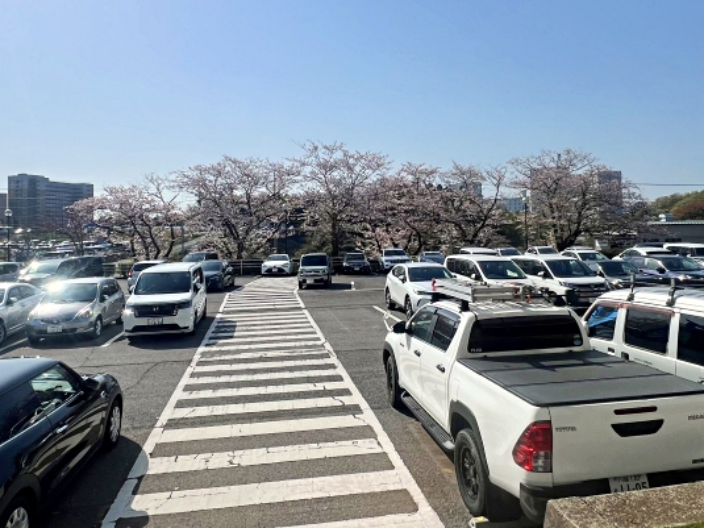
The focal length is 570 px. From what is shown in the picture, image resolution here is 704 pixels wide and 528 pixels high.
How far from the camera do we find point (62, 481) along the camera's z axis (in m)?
6.09

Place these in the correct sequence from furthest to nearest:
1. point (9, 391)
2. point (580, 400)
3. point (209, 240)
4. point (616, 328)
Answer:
point (209, 240) → point (616, 328) → point (9, 391) → point (580, 400)

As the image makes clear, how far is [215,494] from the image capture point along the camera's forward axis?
652 centimetres

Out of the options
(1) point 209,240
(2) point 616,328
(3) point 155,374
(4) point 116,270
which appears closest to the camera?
(2) point 616,328

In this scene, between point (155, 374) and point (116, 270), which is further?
point (116, 270)

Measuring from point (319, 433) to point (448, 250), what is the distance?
136 ft

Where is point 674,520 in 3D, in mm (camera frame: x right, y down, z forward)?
(2039, 1602, 3701)

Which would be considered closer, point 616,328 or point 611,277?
point 616,328

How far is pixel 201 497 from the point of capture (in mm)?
6466

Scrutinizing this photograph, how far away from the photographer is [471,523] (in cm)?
559

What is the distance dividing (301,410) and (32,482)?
4.62 metres

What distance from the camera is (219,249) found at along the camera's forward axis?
5191 centimetres

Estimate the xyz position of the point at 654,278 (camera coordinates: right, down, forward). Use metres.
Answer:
(5.60, 0.23, 10.45)

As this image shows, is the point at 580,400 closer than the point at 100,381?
Yes

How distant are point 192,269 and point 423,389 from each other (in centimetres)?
1245

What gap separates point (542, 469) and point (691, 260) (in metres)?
24.5

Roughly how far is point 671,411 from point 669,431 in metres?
0.16

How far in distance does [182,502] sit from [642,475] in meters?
4.56

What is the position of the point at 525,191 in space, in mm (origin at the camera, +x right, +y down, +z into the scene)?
(14899, -6352, 47938)

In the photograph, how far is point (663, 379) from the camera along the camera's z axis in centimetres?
519

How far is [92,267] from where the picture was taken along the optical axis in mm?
26769

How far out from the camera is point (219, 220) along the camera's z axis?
48.7 metres

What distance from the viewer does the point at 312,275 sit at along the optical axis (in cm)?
3009
